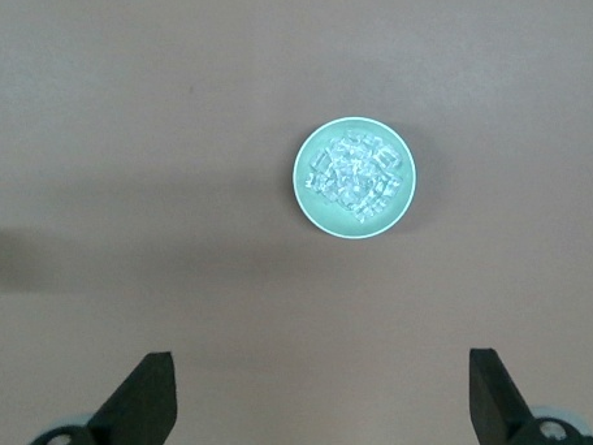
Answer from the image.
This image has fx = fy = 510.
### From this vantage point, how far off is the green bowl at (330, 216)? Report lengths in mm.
581 millimetres

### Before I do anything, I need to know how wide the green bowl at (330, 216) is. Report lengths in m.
0.14 metres

